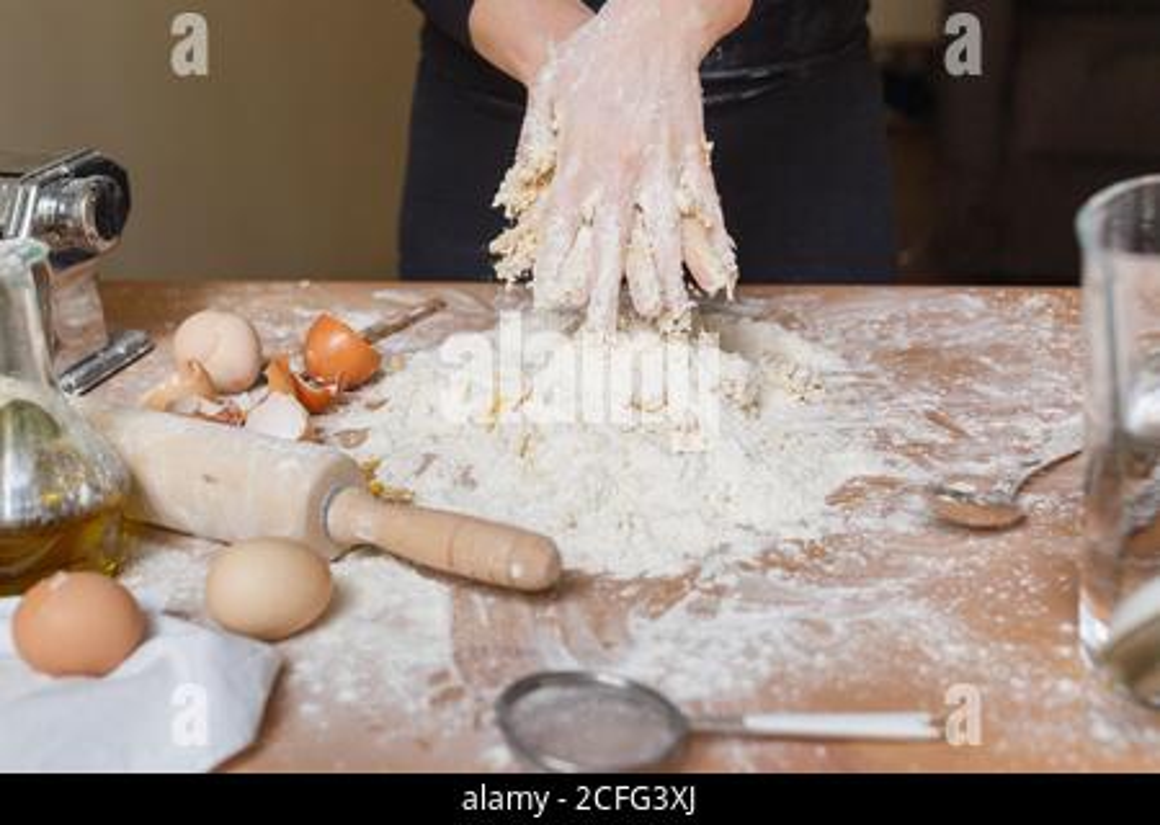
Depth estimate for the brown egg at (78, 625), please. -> 36.7 inches
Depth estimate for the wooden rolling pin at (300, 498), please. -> 41.0 inches
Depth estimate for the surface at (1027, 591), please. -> 40.7 inches
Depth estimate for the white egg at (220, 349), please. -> 49.3 inches
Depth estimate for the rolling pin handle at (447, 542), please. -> 40.0 inches
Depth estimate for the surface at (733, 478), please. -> 44.4 inches
